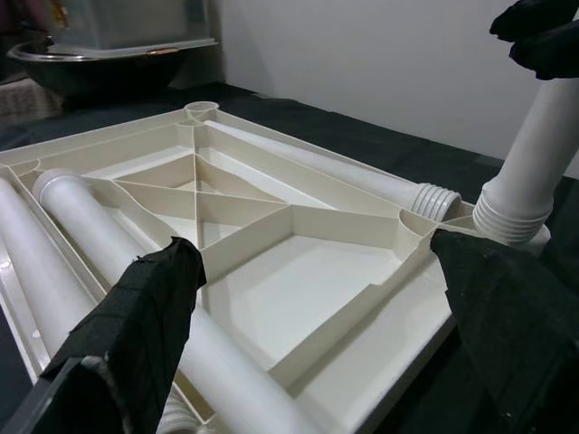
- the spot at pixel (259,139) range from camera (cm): 48
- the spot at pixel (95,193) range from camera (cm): 38
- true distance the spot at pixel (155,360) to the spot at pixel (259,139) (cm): 43
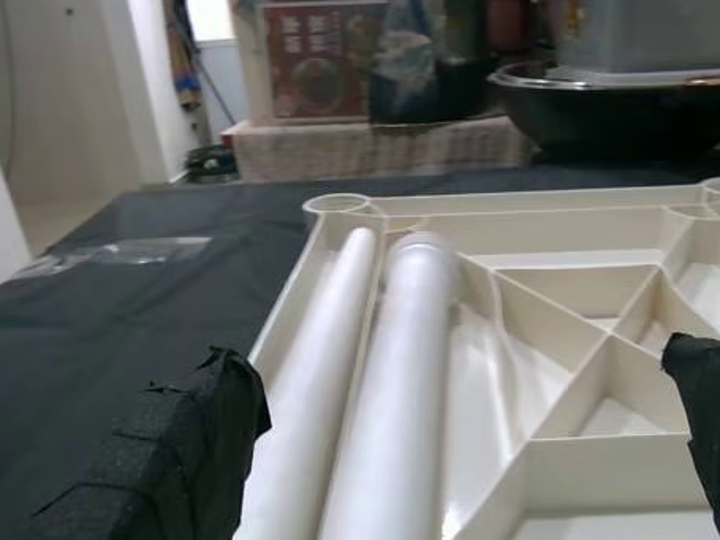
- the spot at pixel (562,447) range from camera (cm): 23
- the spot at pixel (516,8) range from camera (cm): 96
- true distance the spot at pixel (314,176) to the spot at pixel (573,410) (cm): 79
